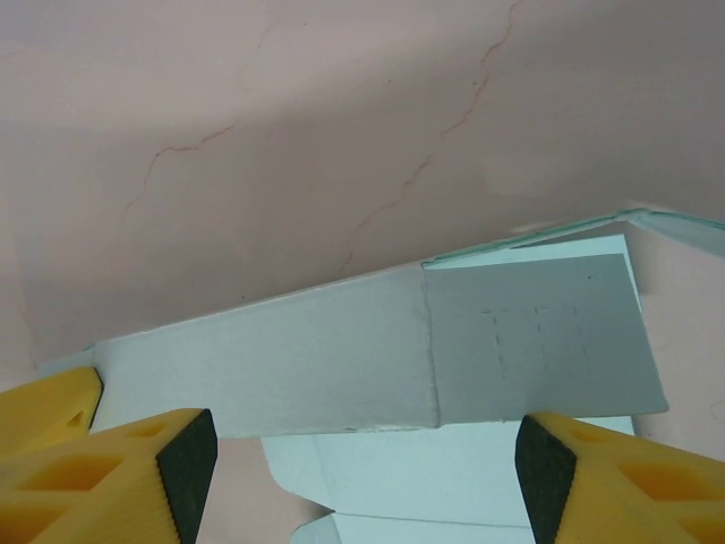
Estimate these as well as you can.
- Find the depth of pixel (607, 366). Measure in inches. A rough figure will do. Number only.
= 4
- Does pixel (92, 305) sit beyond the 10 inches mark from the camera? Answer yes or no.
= Yes.
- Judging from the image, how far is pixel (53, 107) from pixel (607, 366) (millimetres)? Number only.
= 408
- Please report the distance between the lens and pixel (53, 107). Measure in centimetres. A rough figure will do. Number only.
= 34
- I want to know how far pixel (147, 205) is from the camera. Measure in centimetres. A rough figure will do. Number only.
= 31
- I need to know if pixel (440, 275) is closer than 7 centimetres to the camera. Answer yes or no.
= No.
